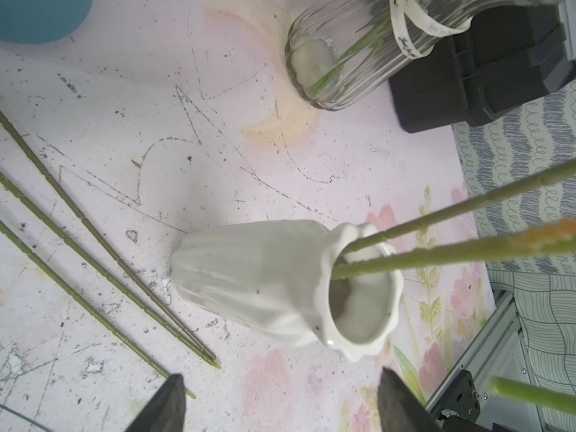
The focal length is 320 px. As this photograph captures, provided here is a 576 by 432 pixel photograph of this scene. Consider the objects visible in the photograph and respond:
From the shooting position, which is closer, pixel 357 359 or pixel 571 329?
pixel 357 359

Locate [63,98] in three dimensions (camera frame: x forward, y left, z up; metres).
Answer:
(0.225, 0.159, 0.078)

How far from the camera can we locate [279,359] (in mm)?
319

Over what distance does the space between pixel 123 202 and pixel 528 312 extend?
717mm

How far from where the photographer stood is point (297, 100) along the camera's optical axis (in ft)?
1.156

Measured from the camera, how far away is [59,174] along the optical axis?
0.727 ft

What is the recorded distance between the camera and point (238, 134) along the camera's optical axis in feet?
1.008

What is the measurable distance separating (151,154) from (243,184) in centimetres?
8.6

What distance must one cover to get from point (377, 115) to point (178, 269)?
32.1 cm

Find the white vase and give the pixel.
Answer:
[252,276]

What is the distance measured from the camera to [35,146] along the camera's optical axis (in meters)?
0.215

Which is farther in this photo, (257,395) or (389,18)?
(257,395)

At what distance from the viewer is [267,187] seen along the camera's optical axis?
0.322m

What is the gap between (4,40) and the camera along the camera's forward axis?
0.659ft

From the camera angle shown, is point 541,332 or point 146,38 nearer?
point 146,38

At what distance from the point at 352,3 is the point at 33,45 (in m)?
0.245

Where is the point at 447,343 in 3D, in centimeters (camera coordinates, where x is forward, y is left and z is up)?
(49.2, -23.7, -17.7)

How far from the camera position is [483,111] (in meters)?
0.362
